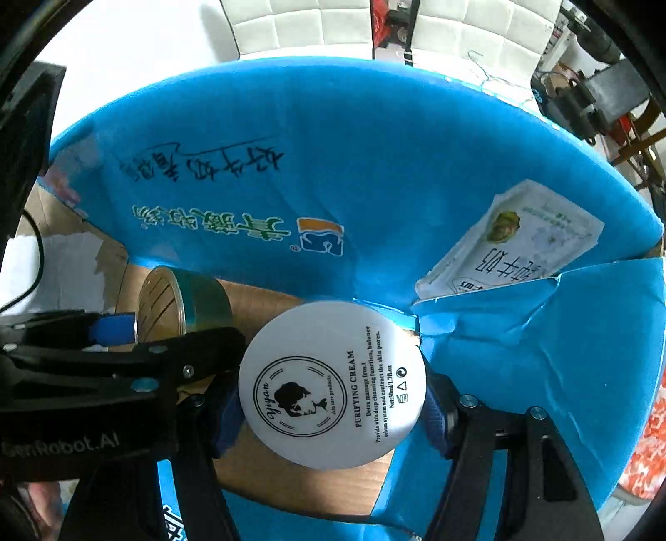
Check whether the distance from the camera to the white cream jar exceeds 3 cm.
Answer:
Yes
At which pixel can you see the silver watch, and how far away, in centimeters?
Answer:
There isn't a silver watch in this view.
